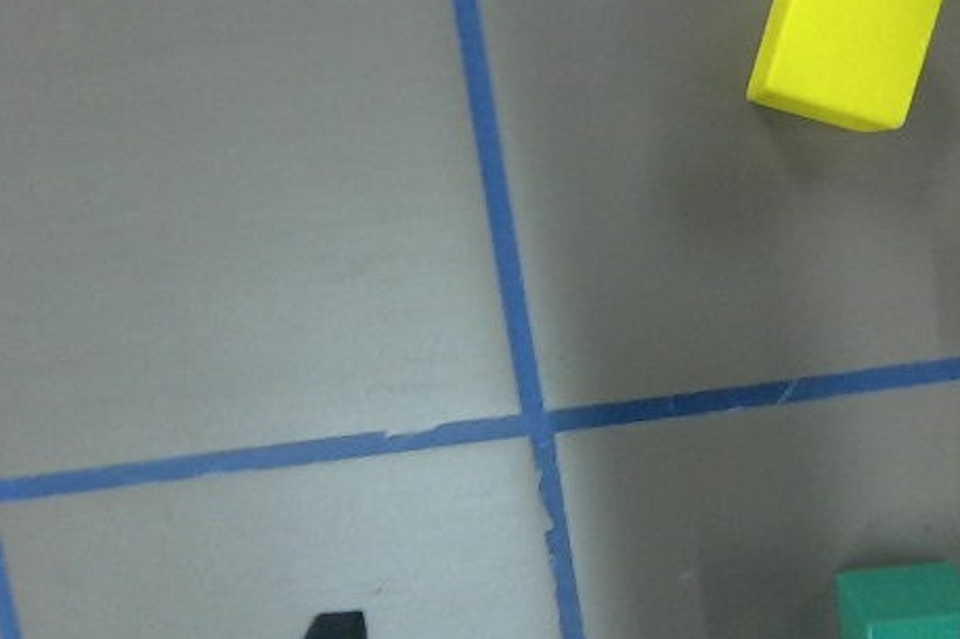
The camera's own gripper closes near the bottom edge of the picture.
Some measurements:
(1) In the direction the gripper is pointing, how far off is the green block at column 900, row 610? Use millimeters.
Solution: about 194 millimeters
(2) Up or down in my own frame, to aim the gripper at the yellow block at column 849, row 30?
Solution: up
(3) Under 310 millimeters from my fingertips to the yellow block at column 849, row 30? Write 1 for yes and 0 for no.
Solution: 1
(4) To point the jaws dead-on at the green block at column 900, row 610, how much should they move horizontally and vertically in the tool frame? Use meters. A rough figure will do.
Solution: right by 0.10 meters and down by 0.09 meters
